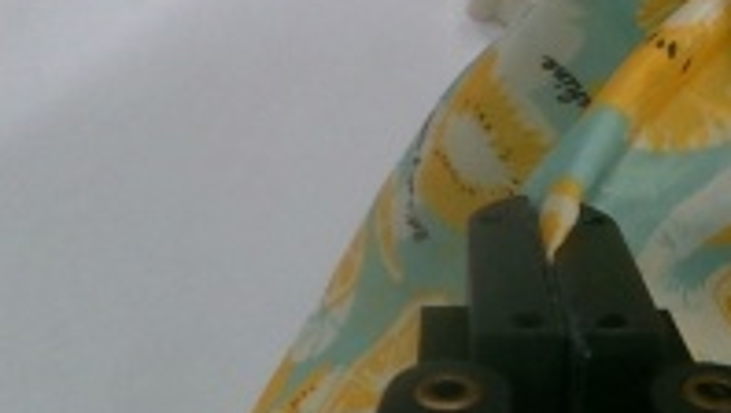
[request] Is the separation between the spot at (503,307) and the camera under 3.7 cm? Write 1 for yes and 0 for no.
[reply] 0
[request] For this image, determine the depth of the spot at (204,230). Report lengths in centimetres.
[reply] 36.1 cm.
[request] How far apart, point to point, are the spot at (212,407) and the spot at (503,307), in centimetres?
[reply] 26.8 cm.
